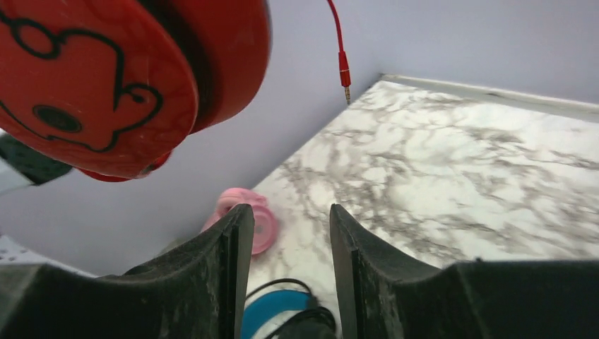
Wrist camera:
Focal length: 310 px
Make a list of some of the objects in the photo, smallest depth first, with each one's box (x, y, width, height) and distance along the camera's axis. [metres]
1. black cable: [246, 278, 90, 61], 0.393 m
2. pink headphone: [203, 188, 75, 67], 0.602 m

